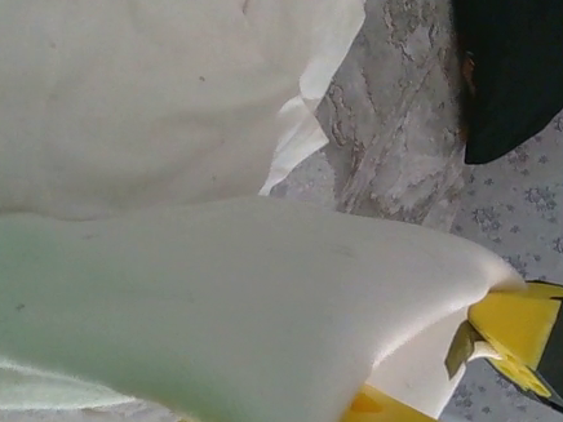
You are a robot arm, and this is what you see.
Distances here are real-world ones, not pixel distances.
The spot at x=171, y=5 lies at a distance from the spot at x=180, y=119 of about 2 inches.
The spot at x=438, y=98 lies at a distance from the spot at x=209, y=106 of about 13 inches.
The spot at x=252, y=65 lies at a distance from the spot at x=187, y=75 of about 2 inches.
Seen from the camera, the spot at x=180, y=119 lies at a depth of 10 inches.
